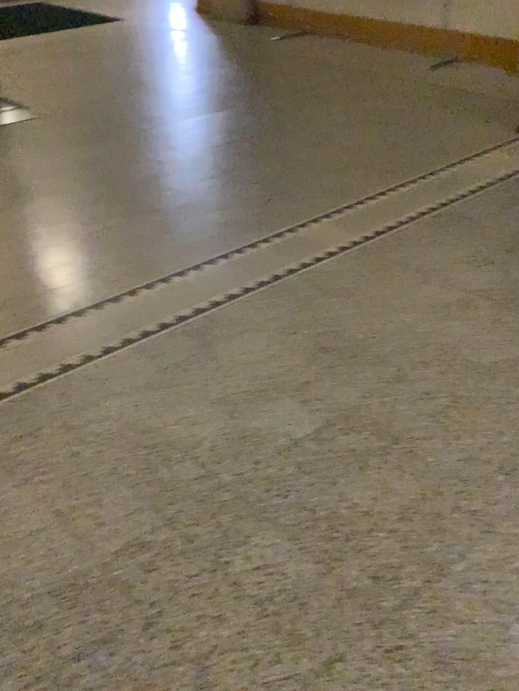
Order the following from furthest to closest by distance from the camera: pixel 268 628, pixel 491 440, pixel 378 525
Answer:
1. pixel 491 440
2. pixel 378 525
3. pixel 268 628

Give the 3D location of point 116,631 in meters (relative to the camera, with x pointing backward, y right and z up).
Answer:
(-1.70, -0.32, -0.65)

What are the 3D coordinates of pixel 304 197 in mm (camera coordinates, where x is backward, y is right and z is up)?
(-3929, 233, 779)

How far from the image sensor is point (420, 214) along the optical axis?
369 cm

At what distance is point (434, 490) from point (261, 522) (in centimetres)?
49

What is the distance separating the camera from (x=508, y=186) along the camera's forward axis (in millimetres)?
3959

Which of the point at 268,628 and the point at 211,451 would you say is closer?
the point at 268,628

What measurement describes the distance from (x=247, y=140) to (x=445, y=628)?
3657 millimetres

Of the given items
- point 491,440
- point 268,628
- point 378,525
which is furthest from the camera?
point 491,440

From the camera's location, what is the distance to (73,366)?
265 centimetres

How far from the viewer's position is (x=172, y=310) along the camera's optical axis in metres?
2.97

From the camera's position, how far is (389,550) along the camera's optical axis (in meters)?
1.87

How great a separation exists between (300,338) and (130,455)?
2.70 ft

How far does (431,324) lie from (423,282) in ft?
1.15

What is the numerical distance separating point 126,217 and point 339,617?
2.54m

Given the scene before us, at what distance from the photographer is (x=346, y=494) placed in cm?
205

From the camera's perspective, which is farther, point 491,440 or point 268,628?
point 491,440

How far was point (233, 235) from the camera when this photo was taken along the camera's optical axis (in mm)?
3543

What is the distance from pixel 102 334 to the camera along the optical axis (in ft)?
9.29

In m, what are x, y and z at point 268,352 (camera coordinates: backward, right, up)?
(-2.68, 0.03, -0.03)

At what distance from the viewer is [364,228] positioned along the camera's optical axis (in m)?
3.56

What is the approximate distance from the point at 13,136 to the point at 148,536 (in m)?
3.74
